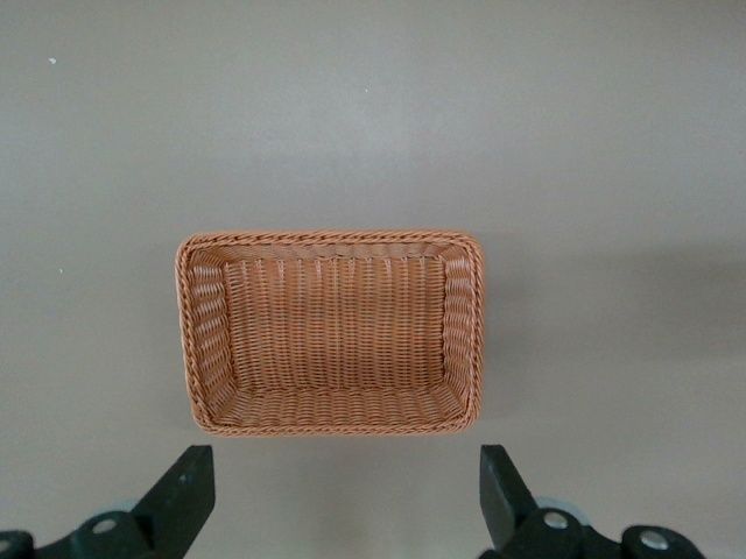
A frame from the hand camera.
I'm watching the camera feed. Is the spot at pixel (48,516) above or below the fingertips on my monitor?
Below
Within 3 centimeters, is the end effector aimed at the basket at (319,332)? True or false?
False
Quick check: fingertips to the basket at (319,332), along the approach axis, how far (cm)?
Roughly 40.6 centimeters
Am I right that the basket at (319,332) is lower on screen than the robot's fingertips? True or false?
False
